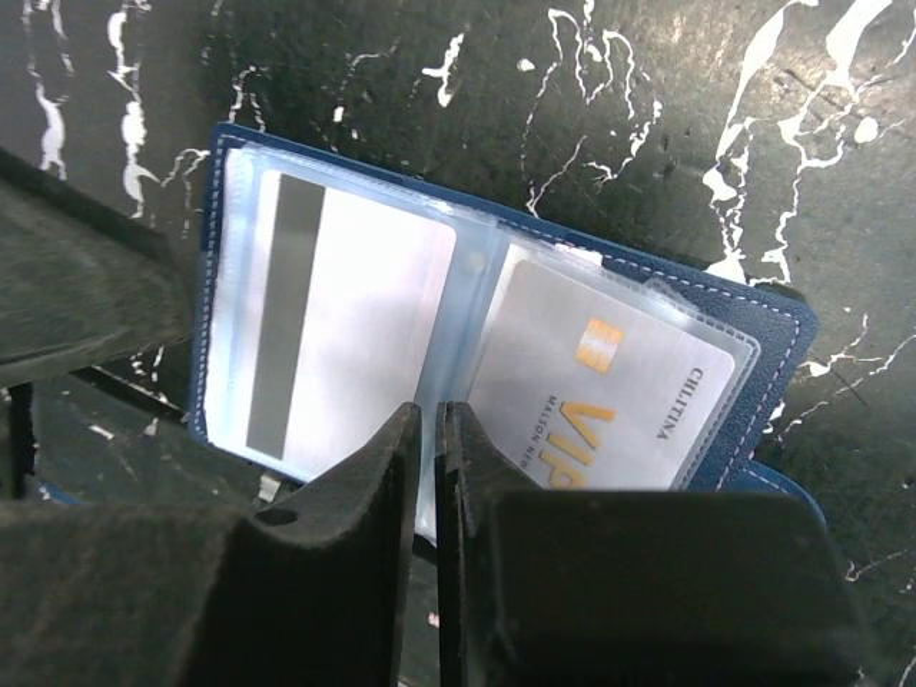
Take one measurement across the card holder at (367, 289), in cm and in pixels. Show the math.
Real size ≈ 15.7 cm
Edges: (201, 286), (749, 463)
Apparent size = √((749 - 201)² + (463 - 286)²) = 576 px
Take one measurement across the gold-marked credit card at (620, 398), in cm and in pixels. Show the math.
Real size ≈ 5.6 cm
Edges: (485, 351), (710, 430)
Apparent size = √((710 - 485)² + (430 - 351)²) = 238 px
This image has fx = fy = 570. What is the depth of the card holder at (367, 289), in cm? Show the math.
Distance = focal length · real size / apparent size = 570 · 15.7 / 576 = 15.5 cm
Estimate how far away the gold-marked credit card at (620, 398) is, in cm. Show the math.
Distance = focal length · real size / apparent size = 570 · 5.6 / 238 = 13.4 cm
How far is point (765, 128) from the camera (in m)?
0.118
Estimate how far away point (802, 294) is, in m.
0.126
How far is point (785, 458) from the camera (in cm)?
13.8
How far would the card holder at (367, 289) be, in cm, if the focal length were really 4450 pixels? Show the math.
Distance = focal length · real size / apparent size = 4450 · 15.7 / 576 = 121.3 cm
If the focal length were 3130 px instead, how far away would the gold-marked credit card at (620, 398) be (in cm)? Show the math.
Distance = focal length · real size / apparent size = 3130 · 5.6 / 238 = 73.6 cm
